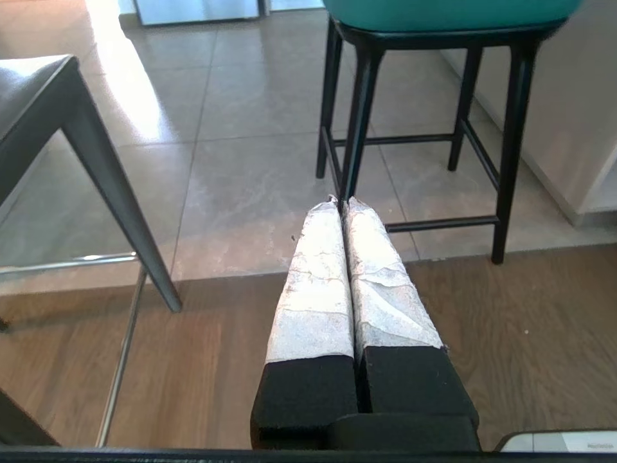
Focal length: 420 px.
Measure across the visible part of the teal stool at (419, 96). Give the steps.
Real size ≈ 45.9 cm
Edges: (325, 69), (524, 127)
Size in the image = sqrt((524 - 325)^2 + (127 - 69)^2) = 207 px
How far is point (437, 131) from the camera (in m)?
1.440
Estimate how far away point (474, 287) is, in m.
0.964
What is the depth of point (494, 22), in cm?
60.3
